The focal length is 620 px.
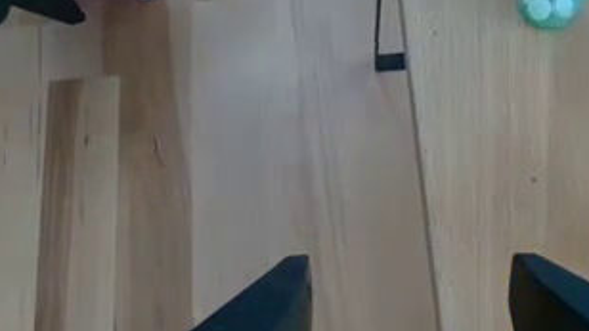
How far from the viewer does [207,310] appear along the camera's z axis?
349 millimetres

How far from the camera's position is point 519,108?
21.1cm

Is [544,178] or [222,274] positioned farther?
[222,274]

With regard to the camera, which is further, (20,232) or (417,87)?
(20,232)

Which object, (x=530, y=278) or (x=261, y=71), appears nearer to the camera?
(x=530, y=278)

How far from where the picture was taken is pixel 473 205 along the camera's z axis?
203 millimetres

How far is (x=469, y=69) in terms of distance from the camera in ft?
0.710

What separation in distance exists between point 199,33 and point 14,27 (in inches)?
4.65

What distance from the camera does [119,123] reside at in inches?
15.21

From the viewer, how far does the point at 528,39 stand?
0.218 meters

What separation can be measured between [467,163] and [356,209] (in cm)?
15.3

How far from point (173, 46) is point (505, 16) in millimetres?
234

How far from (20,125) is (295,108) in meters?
0.166

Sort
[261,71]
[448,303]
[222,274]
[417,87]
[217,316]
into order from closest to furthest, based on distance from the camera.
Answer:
[217,316], [448,303], [417,87], [222,274], [261,71]

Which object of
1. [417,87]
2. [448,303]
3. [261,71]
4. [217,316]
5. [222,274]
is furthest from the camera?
[261,71]

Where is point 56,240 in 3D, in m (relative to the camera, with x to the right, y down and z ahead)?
(-0.134, 0.043, 0.369)

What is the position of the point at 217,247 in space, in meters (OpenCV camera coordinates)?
(-0.043, 0.047, 0.358)

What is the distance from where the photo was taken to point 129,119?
0.387 m

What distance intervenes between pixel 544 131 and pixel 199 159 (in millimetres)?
219

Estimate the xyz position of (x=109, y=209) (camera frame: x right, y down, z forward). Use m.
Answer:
(-0.105, 0.026, 0.371)

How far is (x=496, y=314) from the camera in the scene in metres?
0.192

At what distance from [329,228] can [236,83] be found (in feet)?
0.353

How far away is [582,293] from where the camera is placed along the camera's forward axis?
0.083 m
